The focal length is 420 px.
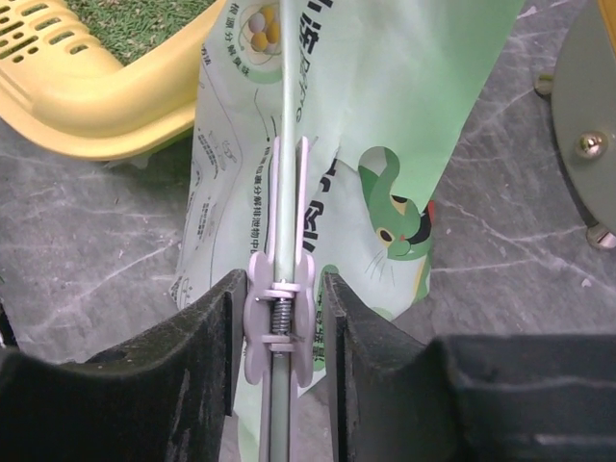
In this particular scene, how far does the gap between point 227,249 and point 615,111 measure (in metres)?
0.312

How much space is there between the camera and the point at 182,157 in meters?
0.339

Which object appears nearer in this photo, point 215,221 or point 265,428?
point 265,428

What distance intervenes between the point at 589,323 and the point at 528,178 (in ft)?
0.468

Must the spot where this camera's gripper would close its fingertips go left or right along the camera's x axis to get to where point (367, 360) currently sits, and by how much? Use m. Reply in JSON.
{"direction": "right", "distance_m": 0.019}

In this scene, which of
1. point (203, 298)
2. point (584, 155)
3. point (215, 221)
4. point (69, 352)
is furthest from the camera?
point (584, 155)

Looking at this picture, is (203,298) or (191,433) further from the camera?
(203,298)

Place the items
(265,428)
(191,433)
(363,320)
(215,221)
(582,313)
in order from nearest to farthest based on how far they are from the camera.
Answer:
(191,433), (363,320), (265,428), (215,221), (582,313)

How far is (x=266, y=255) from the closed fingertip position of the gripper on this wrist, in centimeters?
1.3

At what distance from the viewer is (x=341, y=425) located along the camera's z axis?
83 millimetres

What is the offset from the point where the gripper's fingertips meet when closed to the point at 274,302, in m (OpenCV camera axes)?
(-0.004, 0.008, 0.005)

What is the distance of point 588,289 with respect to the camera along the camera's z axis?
38.5 cm

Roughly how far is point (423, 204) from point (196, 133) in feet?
0.471

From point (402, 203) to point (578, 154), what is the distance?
201 millimetres

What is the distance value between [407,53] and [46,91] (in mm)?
198

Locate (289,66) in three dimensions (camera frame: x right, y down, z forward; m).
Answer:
(-0.008, -0.068, 0.172)

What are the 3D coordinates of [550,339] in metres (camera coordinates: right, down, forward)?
(0.021, 0.009, 0.036)

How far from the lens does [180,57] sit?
0.237 meters

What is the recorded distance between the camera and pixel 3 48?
0.237 metres

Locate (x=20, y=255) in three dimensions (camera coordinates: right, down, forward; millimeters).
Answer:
(-215, 18, 307)

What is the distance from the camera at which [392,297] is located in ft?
0.789

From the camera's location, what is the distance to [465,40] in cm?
18.3

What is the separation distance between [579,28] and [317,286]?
304mm

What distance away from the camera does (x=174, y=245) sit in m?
0.327

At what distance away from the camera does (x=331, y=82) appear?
19.8 centimetres

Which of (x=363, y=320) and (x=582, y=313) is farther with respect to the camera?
(x=582, y=313)

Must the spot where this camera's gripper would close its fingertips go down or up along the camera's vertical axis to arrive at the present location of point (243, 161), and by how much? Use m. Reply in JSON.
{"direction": "up", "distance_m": 0.056}
